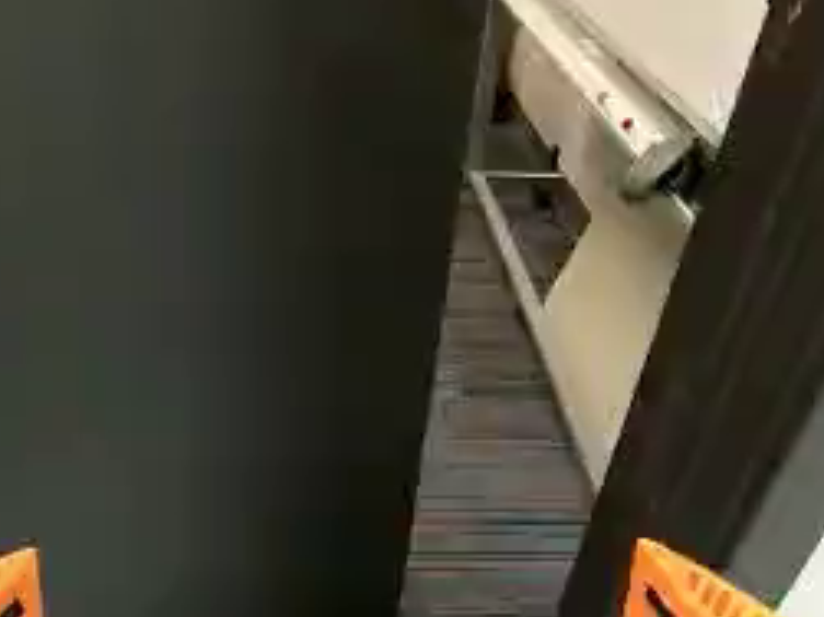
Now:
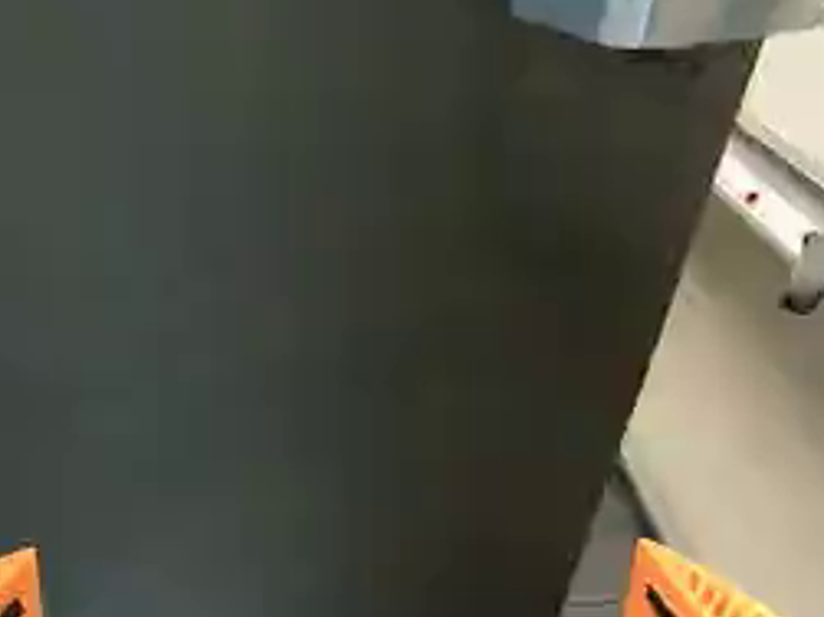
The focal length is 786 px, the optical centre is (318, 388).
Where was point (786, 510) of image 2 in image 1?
hidden
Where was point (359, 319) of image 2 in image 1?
[211, 129]
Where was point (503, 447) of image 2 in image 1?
[344, 258]
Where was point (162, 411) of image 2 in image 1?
[74, 182]
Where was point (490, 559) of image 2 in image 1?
[351, 362]
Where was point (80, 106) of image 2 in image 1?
out of view
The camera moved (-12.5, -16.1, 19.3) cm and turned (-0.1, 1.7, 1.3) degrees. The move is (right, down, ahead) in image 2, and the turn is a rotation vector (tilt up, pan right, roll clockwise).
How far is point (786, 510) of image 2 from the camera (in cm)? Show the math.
Match in image 1: hidden, so can't triangulate
Estimated depth ≈ 111.5 cm
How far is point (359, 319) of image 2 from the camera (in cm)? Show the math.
Match in image 1: (211, 129)
Lens distortion: small
With the camera's turn undone = (211, 129) rotated by (0.1, -1.7, -1.3) degrees = (181, 129)
Parallax in y = 129 - 319 = -190 px
Pixels from centre = 129 - 388 = -259 px
Depth = (focal length · move down - pixels from centre · move ahead) / parallax = (786 · (-16.1) - (-259) · 19.3) / (-190) = (-12654.6 - (-4998.7)) / (-190) = -7655.9 / (-190) = 40.3 cm
